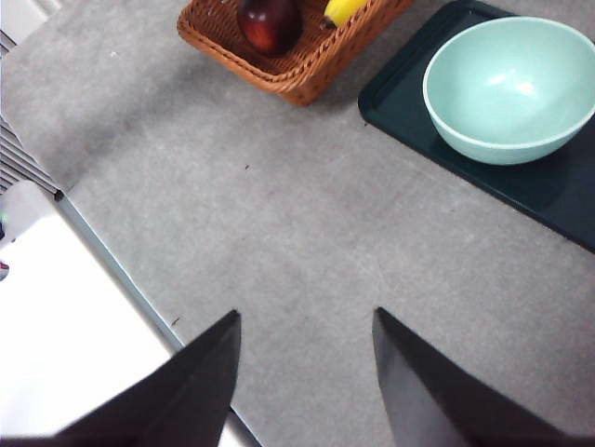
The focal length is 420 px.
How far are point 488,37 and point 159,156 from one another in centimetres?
33.4

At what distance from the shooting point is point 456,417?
70 millimetres

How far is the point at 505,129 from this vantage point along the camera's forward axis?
34.9 centimetres

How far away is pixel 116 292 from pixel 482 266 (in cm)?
31.6

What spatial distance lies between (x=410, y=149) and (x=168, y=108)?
0.916 ft

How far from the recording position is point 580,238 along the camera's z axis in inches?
11.54

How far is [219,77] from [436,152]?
0.263m

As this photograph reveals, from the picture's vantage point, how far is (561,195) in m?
0.313

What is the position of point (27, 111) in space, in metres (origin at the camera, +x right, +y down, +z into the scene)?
(-0.366, -0.147, 0.555)

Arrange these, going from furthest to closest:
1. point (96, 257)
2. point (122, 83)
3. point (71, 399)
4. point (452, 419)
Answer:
point (122, 83), point (96, 257), point (71, 399), point (452, 419)

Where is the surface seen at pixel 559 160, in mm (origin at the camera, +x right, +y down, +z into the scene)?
(197, -48, 327)

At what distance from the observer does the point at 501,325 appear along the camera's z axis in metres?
0.289

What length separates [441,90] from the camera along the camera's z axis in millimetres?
341

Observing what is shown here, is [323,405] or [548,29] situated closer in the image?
[323,405]

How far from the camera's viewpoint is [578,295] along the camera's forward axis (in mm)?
283

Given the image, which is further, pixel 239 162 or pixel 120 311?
pixel 239 162

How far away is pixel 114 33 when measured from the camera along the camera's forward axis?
57.5 cm
